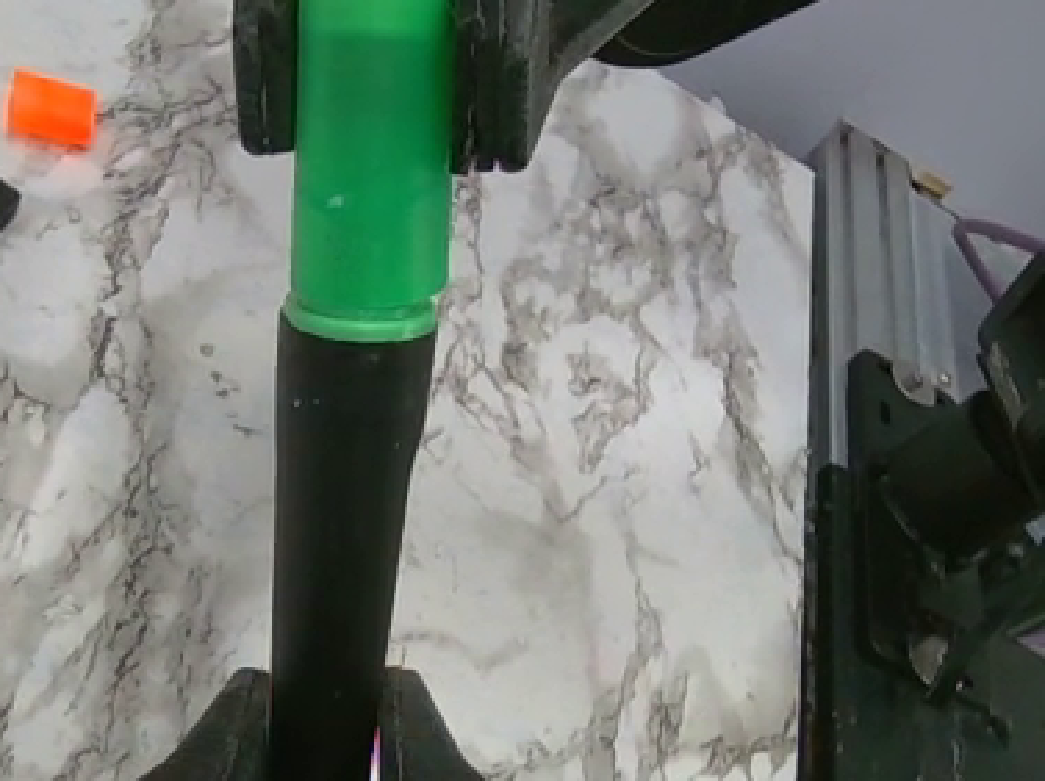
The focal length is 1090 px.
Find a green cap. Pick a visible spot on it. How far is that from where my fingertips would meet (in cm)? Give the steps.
Where the fingertips would meet: pixel (328, 694), depth ≈ 14.9 cm
Green cap: pixel (378, 23), depth ≈ 9.5 cm
Ahead = object depth - fingertip depth = 9.5 - 14.9 = -5.4 cm
Right of the fingertips ≈ 0.7 cm
Down from the fingertips ≈ -6.6 cm
Straight-line distance = sqrt(ahead^2 + right^2 + down^2) = sqrt((-5.4)^2 + 0.7^2 + (-6.6)^2) = 8.6 cm
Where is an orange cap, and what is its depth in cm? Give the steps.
Location: (45, 112)
Edge pixels: (10, 101), (95, 117)
Apparent size = sqrt((95 - 10)^2 + (117 - 101)^2) = 86 px
True size ≈ 3.1 cm
Depth = focal length * true size / apparent size = 1090 * 3.1 / 86 = 39.3 cm
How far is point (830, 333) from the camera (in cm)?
59.2
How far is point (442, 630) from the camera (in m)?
0.39
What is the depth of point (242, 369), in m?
0.41
